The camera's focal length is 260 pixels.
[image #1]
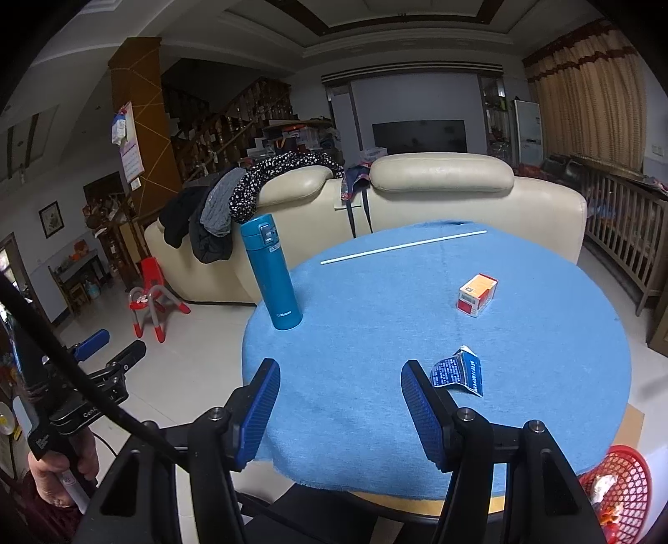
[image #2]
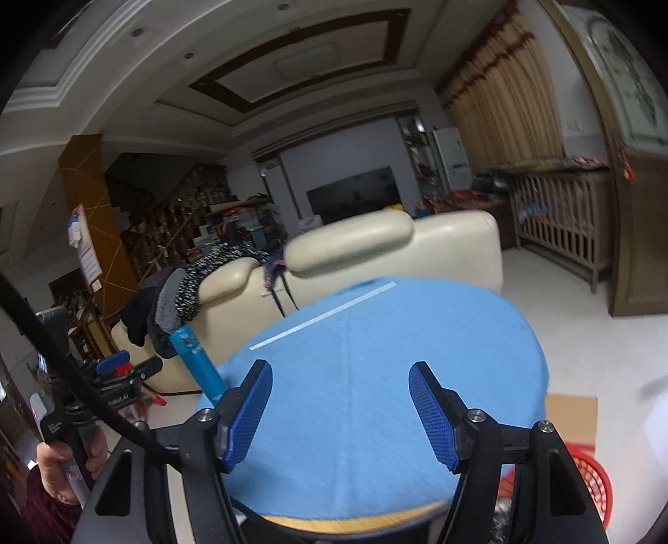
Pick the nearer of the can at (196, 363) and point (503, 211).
the can at (196, 363)

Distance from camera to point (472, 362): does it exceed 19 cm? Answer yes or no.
yes

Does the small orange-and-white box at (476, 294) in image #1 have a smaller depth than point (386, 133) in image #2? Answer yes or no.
yes

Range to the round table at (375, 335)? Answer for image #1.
45.1 cm

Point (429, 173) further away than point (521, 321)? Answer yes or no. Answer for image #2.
yes

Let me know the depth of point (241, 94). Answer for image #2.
263.3 cm

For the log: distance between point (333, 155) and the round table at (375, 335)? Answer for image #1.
413.3 cm

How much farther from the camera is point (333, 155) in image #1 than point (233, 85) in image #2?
149.9 cm

